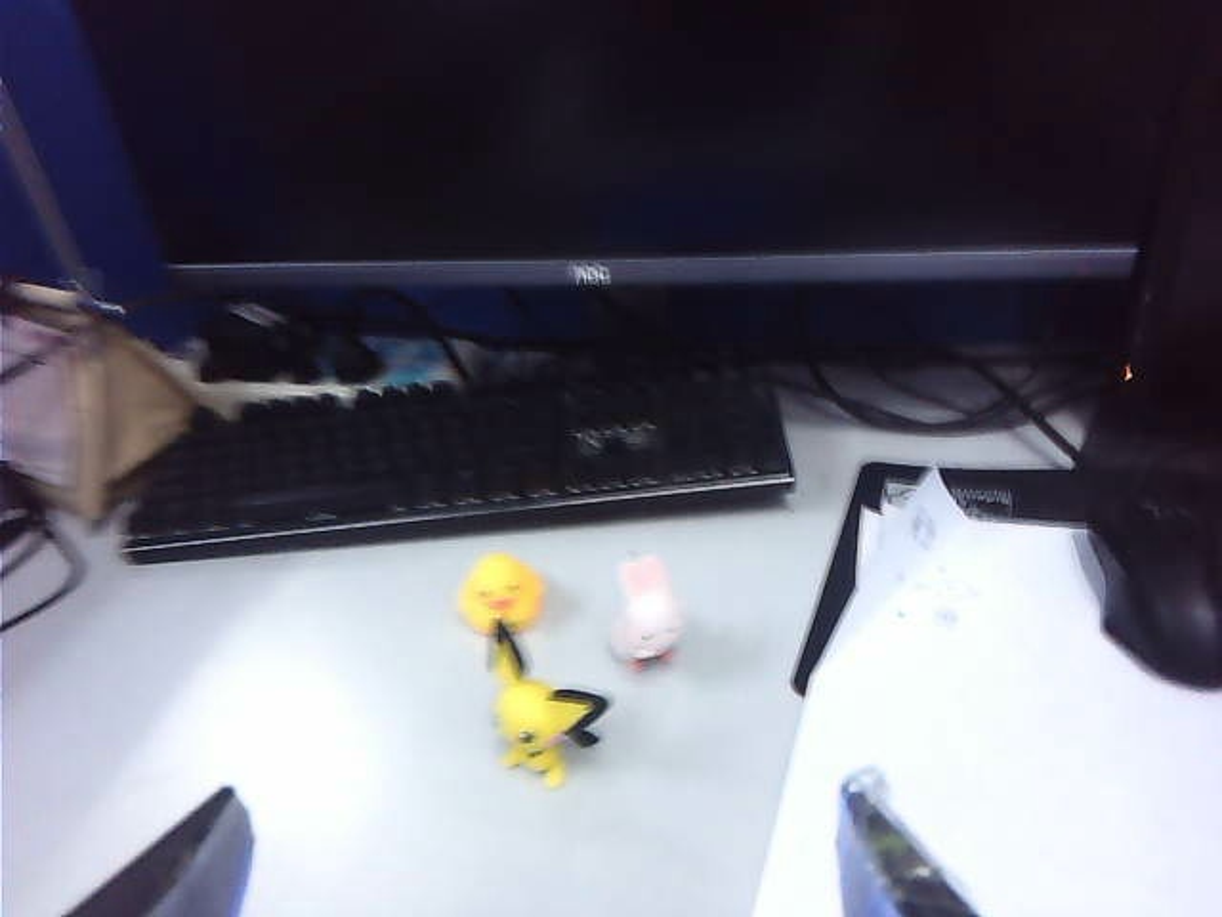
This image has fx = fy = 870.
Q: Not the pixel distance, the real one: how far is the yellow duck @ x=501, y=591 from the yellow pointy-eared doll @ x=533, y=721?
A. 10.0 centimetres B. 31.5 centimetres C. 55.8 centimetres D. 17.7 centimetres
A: A
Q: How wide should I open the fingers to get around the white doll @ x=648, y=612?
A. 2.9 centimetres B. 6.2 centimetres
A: A
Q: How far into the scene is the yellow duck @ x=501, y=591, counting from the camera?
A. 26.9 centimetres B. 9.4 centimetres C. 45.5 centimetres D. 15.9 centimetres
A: C
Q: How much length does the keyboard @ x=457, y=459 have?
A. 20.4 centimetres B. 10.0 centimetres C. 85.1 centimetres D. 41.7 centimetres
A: D
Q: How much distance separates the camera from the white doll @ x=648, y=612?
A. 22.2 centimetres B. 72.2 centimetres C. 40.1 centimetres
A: C
